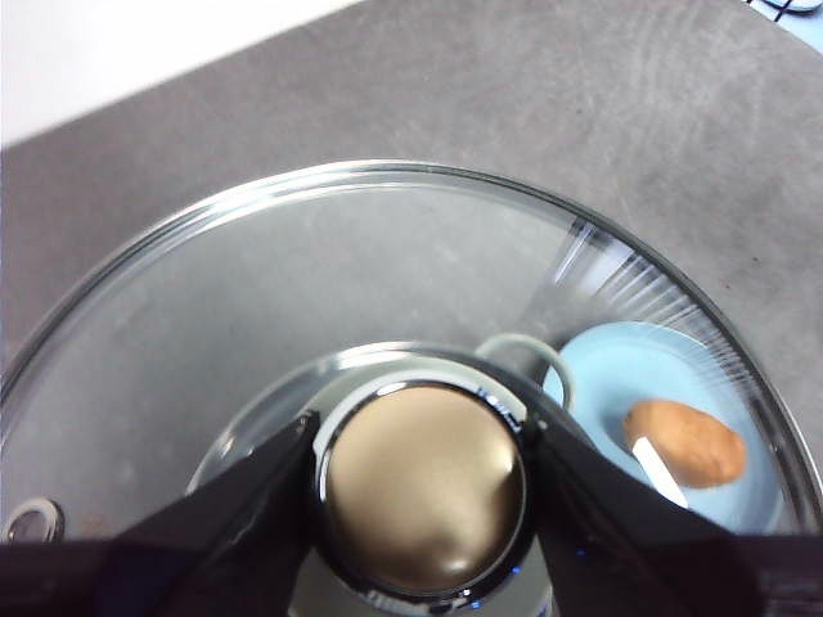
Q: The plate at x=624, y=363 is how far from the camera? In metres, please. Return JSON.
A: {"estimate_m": 0.515}
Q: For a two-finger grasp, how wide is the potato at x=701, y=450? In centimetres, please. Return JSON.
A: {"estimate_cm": 5.2}
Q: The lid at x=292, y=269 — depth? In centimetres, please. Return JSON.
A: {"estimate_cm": 53.9}
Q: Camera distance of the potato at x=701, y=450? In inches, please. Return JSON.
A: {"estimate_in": 16.9}
